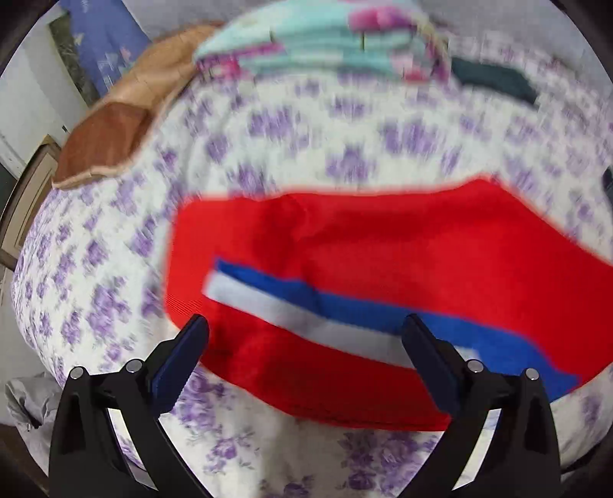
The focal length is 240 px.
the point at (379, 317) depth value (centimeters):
14
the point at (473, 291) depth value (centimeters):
14
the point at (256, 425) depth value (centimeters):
12
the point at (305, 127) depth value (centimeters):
24
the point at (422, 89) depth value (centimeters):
25
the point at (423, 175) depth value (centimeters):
19
